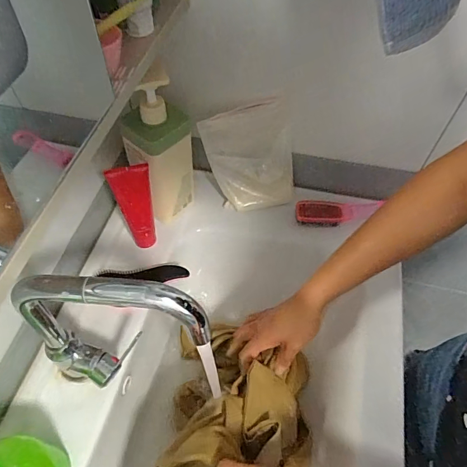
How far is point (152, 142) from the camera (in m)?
0.538
